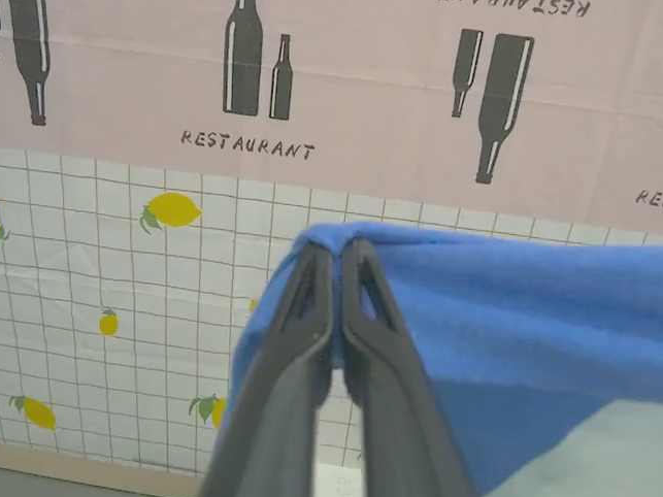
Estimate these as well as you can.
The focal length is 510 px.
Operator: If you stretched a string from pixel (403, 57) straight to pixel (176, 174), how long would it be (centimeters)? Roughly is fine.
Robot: The distance is about 33cm.
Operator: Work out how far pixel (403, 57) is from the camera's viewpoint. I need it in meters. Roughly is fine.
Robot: Somewhere near 0.61m.
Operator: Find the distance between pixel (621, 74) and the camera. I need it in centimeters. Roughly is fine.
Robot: Maybe 61cm.
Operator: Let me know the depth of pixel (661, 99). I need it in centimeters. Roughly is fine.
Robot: Somewhere near 61cm.
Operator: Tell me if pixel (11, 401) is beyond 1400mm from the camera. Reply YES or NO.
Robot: NO
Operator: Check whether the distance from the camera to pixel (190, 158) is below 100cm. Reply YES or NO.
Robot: YES
